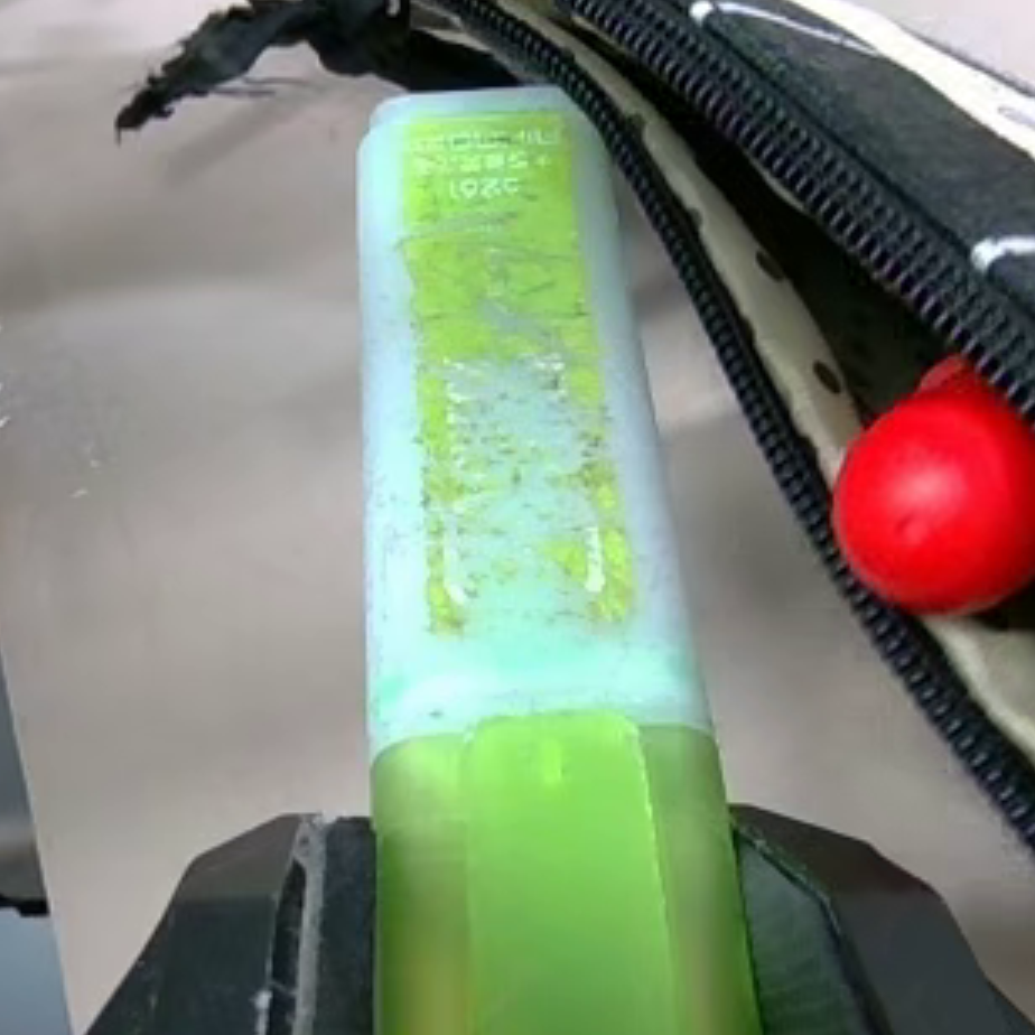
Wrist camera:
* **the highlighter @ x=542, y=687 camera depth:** 95 millimetres
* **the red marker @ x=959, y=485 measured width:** 18 millimetres
